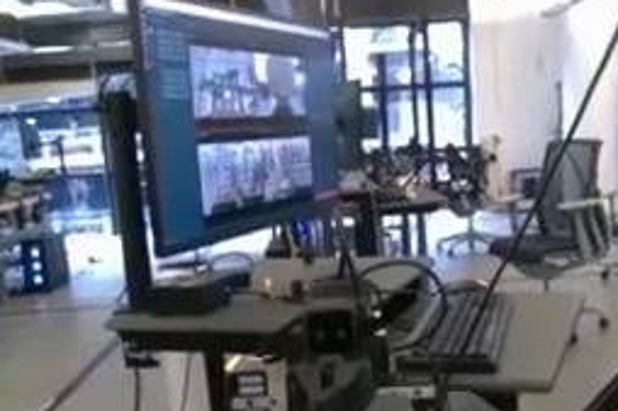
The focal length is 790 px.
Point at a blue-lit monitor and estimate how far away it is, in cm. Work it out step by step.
Location: (234, 69)
Endpoints: (230, 11), (246, 231)
Size in pixels = √((246 - 230)² + (231 - 11)²) = 221 px
Actual size ≈ 41.1 cm
Distance from the camera = focal length × actual size / size in pixels = 790 × 41.1 / 221 = 146.9 cm
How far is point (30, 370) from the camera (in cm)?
454.2
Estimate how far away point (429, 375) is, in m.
1.19
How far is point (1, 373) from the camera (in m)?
4.53
